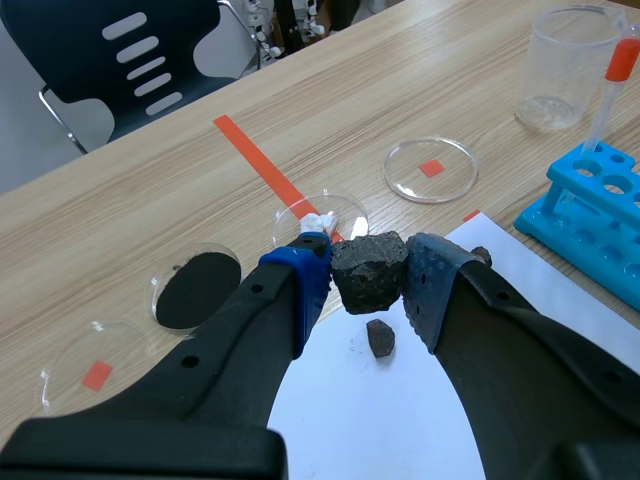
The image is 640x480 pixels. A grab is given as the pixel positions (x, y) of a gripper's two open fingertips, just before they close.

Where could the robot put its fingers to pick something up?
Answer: [[355, 343], [409, 339]]

